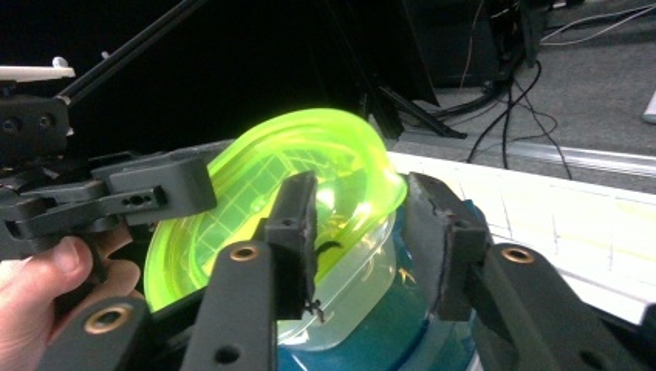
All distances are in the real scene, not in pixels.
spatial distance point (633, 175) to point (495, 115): 0.56 metres
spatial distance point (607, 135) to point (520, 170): 0.30 metres
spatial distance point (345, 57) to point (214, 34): 0.58 metres
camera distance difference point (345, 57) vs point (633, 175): 0.40 metres
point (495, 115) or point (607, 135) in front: point (607, 135)
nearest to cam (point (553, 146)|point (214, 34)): point (214, 34)
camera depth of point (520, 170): 1.25 metres
